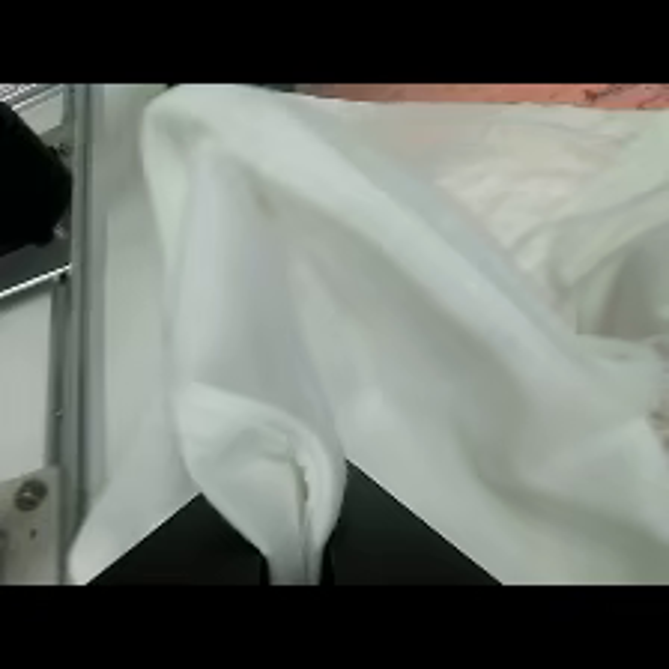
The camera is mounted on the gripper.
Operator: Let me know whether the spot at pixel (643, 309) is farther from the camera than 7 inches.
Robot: yep
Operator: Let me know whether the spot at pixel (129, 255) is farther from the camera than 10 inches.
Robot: yep
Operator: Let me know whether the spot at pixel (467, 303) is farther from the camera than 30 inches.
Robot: nope
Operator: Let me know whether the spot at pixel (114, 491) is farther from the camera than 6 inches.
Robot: yep
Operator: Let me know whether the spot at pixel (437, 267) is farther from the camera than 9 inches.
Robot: yep
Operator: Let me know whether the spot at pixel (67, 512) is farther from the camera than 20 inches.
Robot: nope
